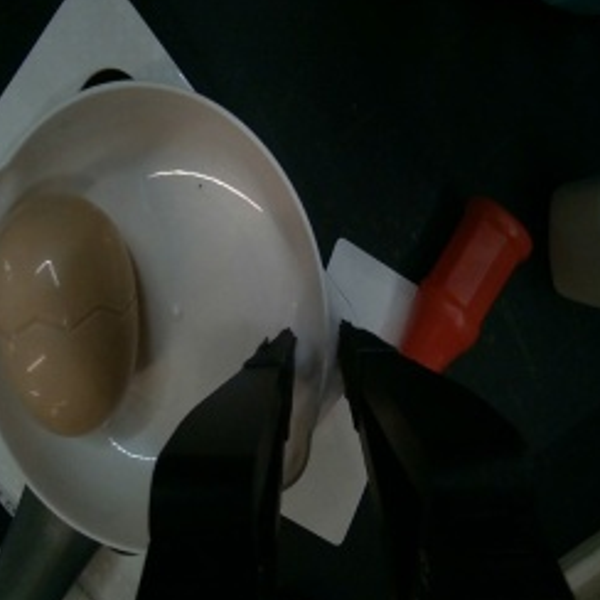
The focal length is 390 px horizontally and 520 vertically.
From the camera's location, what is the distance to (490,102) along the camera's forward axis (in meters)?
0.162

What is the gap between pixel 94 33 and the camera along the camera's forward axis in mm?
150

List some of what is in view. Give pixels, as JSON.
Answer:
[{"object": "pan", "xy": [156, 281]}]

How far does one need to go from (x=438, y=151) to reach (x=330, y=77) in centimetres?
5.1

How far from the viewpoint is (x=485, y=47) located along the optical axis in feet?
0.523

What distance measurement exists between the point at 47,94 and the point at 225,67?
0.232 ft

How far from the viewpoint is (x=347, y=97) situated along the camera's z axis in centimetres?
16.2

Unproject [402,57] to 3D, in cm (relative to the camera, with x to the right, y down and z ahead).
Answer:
(4.2, -7.6, 16.0)

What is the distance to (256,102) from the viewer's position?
0.162m

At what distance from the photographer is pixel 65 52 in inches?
5.94

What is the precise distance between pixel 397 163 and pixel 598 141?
3.36 inches

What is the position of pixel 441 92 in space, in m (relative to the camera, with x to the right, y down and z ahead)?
(0.059, -0.065, 0.161)

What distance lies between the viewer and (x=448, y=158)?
0.538ft

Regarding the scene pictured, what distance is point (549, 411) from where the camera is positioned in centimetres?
17.9

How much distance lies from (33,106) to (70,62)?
0.020 m
